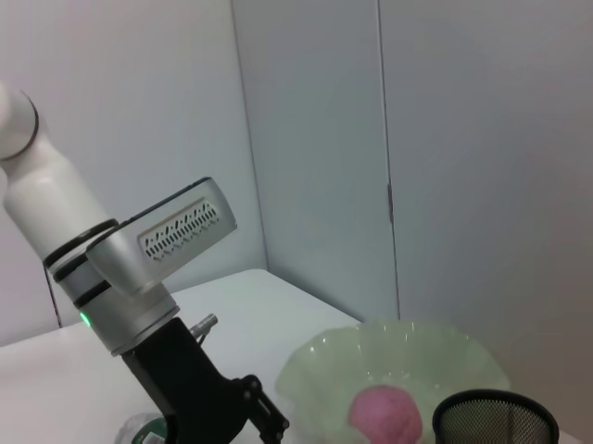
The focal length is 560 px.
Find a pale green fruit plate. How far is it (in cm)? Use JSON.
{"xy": [429, 360], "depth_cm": 61.0}
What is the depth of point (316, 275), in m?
0.868
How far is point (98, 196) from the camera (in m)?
0.870
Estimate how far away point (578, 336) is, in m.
0.474
